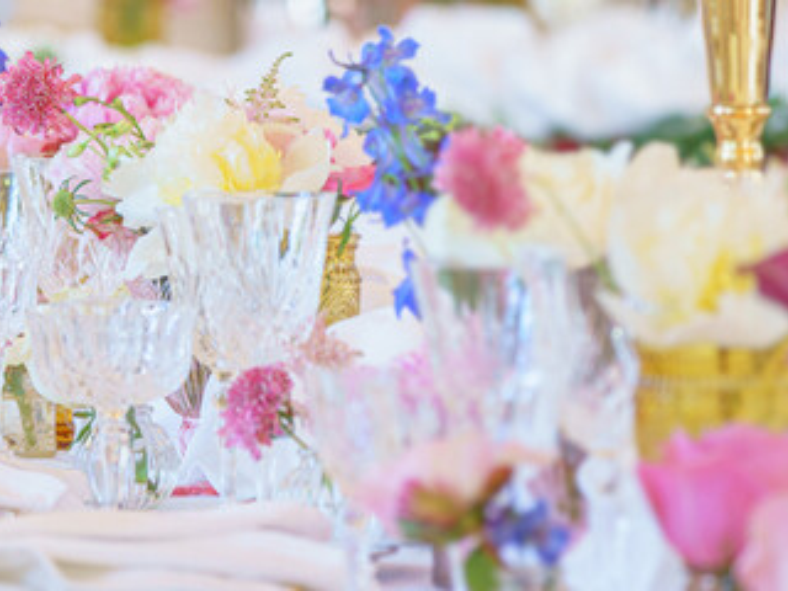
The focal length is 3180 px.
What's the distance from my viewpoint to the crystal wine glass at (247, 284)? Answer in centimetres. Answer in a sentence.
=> The camera sees the crystal wine glass at (247, 284) at a depth of 165.5 centimetres.
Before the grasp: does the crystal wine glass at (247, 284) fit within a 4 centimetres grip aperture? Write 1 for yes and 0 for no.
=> 0
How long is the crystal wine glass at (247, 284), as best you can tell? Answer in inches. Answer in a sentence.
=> The actual length of the crystal wine glass at (247, 284) is close to 6.2 inches.
